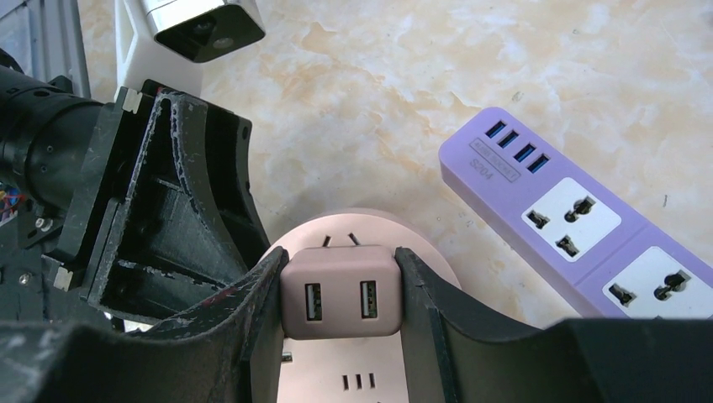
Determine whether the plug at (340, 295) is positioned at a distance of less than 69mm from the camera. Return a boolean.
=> false
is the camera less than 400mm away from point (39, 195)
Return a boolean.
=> true
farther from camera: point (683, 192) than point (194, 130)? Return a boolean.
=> true
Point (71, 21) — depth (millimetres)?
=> around 458mm
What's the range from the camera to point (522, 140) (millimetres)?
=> around 203mm
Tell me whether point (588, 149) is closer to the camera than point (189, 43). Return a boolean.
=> false
